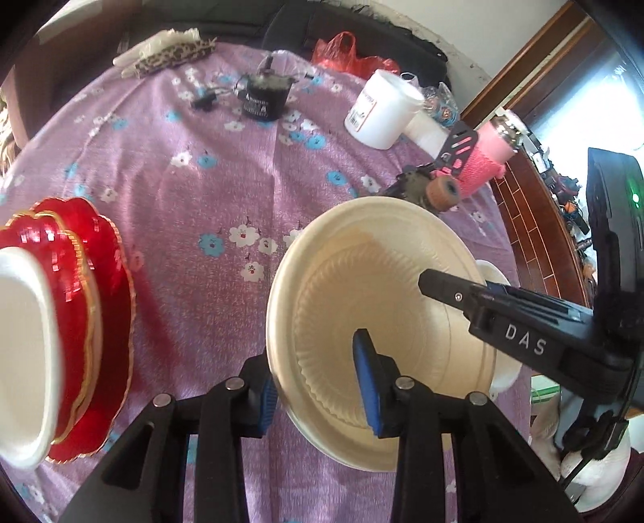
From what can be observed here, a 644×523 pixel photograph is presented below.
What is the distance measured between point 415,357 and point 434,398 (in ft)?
0.33

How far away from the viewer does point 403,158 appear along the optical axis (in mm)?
353

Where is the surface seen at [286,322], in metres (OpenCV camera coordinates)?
(-0.013, 0.019, 0.093)

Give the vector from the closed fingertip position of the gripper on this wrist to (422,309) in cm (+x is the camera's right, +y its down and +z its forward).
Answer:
(7.4, -0.7, 3.5)

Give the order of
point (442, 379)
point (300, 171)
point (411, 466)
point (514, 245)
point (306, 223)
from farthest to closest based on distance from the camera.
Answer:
point (514, 245) → point (300, 171) → point (306, 223) → point (442, 379) → point (411, 466)

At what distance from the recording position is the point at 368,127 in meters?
0.30

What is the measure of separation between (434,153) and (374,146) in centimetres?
16.1

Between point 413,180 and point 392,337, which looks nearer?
point 392,337

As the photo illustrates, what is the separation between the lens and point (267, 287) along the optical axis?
20.2cm

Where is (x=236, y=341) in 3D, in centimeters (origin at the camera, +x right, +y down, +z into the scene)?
(-6.4, 5.4, 17.6)

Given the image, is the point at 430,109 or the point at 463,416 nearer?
the point at 463,416

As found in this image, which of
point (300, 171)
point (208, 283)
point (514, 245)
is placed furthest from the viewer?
point (514, 245)

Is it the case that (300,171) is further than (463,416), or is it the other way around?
(300,171)

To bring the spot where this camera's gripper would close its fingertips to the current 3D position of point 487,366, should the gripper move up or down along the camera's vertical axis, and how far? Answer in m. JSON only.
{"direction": "down", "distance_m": 0.028}

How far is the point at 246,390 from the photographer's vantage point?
0.07 metres

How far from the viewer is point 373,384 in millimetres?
79

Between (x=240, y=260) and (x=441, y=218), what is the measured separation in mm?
285

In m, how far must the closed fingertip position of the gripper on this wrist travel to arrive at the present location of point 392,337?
0.06

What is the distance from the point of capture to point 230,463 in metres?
0.04

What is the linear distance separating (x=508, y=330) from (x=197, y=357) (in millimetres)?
189

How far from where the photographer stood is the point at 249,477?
135 millimetres

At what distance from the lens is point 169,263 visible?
177 millimetres

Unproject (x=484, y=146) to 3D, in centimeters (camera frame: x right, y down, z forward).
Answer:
(24.5, -18.7, 27.3)

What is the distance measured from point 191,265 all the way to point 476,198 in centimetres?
48.3

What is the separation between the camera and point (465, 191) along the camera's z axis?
34.9 cm

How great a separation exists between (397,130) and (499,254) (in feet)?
0.90

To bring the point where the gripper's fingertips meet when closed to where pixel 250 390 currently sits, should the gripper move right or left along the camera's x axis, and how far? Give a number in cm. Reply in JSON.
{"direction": "left", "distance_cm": 2.4}
